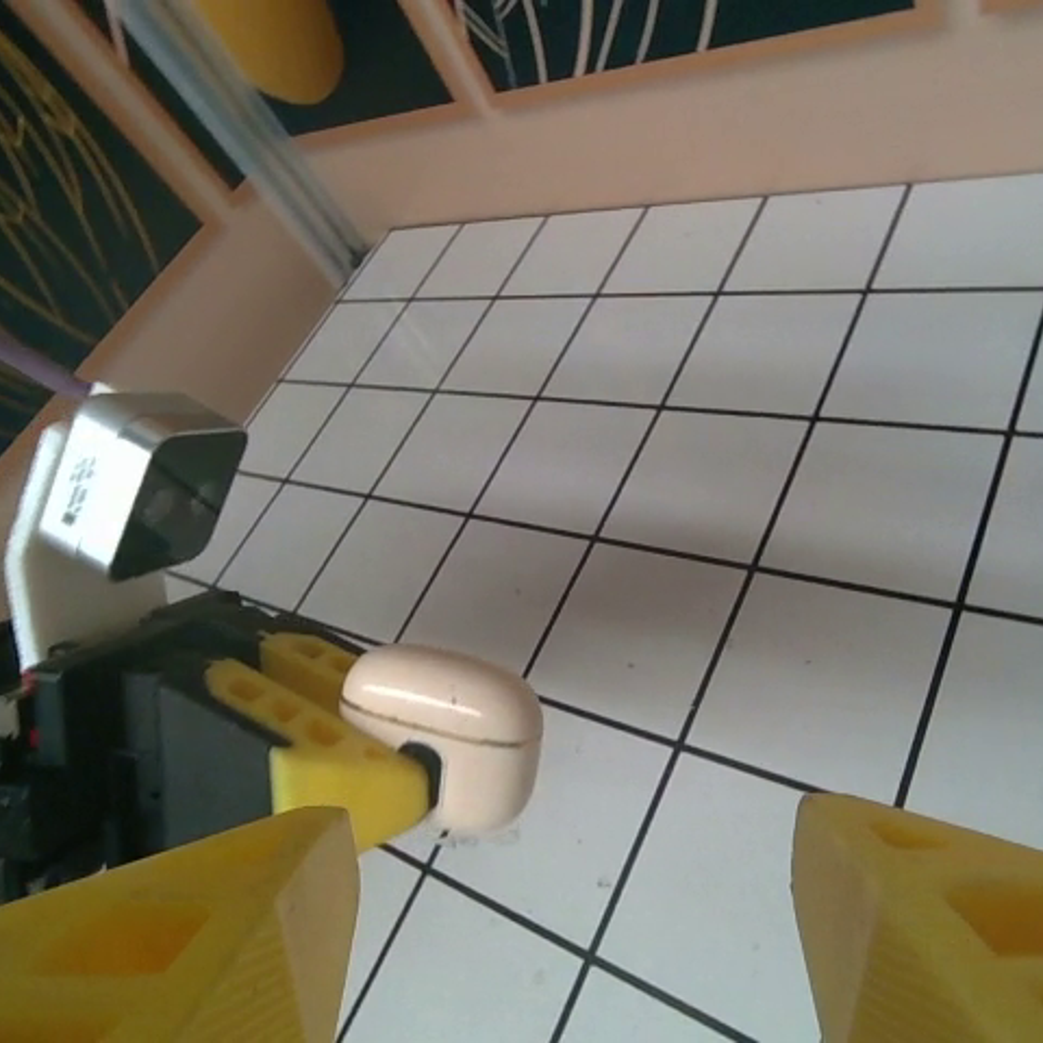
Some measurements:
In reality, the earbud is 3.1 centimeters wide.
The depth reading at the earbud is 20.9 centimeters.
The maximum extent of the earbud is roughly 5.3 centimeters.
